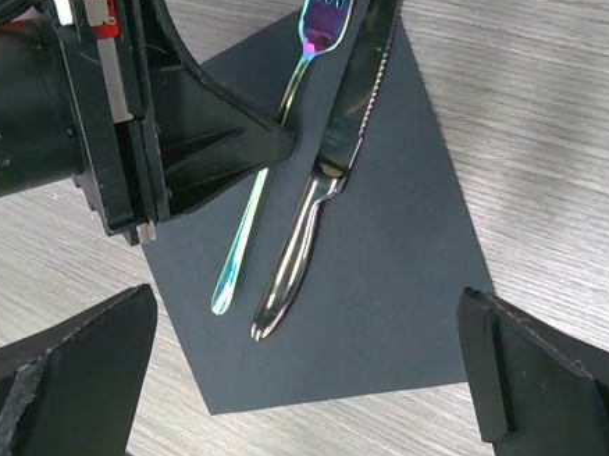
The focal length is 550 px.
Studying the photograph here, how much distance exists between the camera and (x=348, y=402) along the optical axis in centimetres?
30.5

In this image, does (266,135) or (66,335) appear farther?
(266,135)

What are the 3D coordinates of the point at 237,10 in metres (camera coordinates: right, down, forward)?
(-0.034, -0.110, 0.278)

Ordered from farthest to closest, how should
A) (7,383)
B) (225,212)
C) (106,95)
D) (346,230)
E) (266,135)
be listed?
(225,212), (346,230), (266,135), (106,95), (7,383)

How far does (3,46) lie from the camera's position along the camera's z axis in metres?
0.17

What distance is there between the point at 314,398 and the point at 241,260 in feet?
0.30

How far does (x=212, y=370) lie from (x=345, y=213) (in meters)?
0.14

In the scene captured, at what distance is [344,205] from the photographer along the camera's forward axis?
0.28 meters

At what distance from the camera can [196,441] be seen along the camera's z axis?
1.206 ft

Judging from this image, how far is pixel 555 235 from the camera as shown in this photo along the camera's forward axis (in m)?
0.24

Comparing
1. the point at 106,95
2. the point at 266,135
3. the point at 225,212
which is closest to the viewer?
the point at 106,95

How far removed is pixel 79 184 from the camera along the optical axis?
0.722ft

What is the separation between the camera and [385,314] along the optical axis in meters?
0.28

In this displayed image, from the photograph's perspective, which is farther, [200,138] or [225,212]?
[225,212]

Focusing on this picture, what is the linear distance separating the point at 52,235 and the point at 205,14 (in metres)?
0.20

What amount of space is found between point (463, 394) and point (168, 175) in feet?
0.59

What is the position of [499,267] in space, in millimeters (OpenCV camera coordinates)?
(91, 18, 250)

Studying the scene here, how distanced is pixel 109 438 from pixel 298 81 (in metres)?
0.20

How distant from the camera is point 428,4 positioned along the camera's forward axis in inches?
9.31

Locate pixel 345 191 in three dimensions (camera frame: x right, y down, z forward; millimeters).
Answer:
(21, -19, 275)

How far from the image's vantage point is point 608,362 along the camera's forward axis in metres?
0.09

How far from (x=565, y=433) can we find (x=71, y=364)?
0.09 metres

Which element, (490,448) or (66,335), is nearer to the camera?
(66,335)
